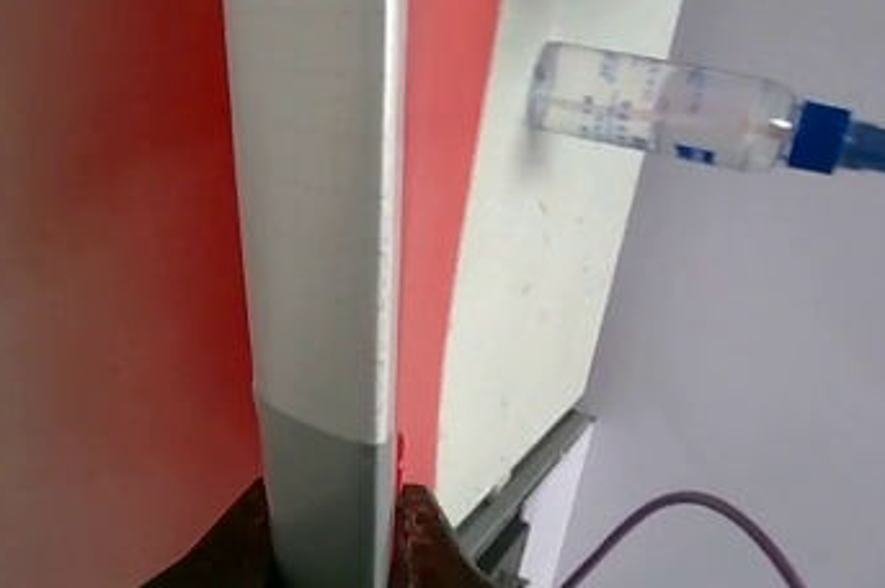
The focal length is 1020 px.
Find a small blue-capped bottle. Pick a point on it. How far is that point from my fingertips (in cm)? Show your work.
Where the fingertips would meet: pixel (341, 505), depth ≈ 14.9 cm
Small blue-capped bottle: pixel (710, 117), depth ≈ 34.1 cm
Ahead = object depth - fingertip depth = 34.1 - 14.9 = 19.2 cm
Right of the fingertips ≈ 11.8 cm
Down from the fingertips ≈ -10.9 cm
Straight-line distance = √(ahead² + right² + down²) = √(19.2² + 11.8² + (-10.9)²) = 25.0 cm
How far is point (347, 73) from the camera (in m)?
0.09
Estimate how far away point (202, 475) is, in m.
0.22
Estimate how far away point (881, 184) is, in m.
0.63
